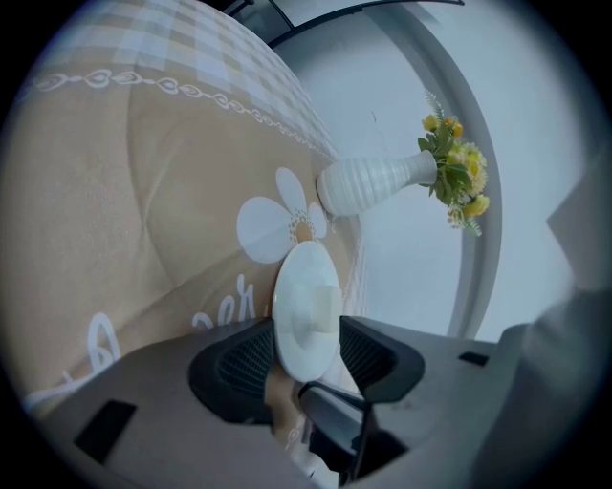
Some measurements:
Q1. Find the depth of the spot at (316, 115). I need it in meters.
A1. Approx. 0.430 meters

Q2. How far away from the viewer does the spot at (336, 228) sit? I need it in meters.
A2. Approx. 0.308 meters

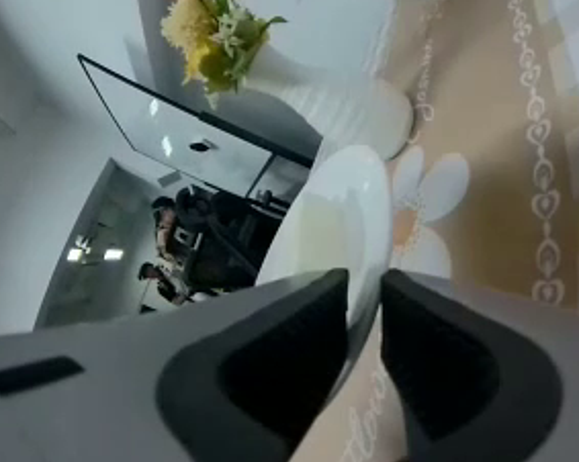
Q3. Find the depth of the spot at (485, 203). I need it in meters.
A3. Approx. 0.189 meters

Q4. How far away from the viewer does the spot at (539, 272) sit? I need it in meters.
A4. Approx. 0.138 meters

